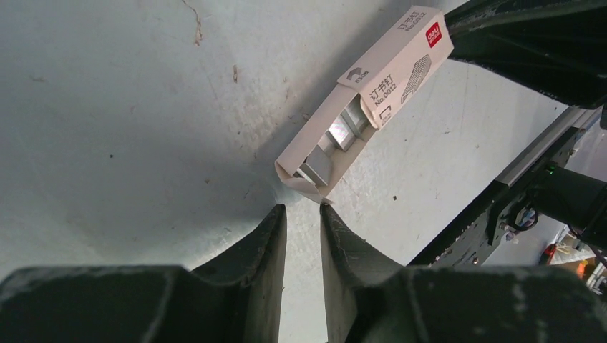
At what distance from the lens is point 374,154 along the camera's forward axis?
0.592ft

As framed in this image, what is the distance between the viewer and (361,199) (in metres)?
0.190

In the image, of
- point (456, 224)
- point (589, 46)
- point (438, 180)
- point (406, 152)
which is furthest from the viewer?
point (456, 224)

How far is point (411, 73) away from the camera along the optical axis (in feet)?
0.451

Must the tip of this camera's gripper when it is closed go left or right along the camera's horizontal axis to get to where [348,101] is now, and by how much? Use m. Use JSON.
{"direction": "right", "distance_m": 0.020}

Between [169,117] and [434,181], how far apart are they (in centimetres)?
20.1

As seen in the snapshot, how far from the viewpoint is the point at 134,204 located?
0.354ft

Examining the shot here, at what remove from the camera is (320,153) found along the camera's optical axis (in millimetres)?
141

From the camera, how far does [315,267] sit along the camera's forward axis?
7.51 inches

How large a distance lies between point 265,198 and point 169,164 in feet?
0.156

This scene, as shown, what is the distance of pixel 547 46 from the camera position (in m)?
0.125

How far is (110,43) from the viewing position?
8.6 cm

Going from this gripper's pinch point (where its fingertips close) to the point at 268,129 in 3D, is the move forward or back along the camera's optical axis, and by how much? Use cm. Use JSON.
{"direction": "back", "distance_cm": 2.0}

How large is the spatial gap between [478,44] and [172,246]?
16.1 centimetres

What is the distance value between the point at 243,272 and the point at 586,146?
67.5 centimetres

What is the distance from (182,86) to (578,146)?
57.3 centimetres

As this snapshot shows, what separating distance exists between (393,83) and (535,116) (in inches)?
10.95

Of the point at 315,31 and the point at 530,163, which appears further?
the point at 530,163

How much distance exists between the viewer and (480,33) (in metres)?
0.134

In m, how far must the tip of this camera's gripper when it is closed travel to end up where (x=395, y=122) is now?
0.078

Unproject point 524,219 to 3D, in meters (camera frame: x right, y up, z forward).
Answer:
(0.286, -0.062, 0.398)

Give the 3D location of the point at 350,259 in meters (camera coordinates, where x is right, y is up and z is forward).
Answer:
(0.012, -0.023, 0.081)

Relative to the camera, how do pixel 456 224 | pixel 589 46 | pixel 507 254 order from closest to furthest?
1. pixel 589 46
2. pixel 456 224
3. pixel 507 254

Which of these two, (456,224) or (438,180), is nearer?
(438,180)

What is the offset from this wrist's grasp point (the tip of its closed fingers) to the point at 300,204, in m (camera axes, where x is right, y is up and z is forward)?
(-0.001, 0.001, 0.010)

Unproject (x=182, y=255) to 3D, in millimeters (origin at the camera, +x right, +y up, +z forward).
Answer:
(-52, -35, 129)

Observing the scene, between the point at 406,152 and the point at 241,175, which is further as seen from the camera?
the point at 406,152
